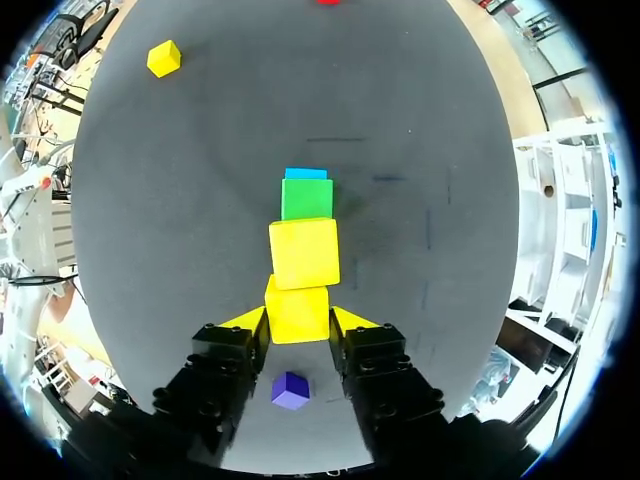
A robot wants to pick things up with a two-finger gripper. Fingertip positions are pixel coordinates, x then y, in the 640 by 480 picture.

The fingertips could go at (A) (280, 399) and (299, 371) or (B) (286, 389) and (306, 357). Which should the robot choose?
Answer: A

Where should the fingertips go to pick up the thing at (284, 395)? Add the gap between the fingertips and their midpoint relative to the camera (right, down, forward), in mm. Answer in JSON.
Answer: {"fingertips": [[269, 397], [306, 370]], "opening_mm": 67, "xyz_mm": [-22, 169, 190]}

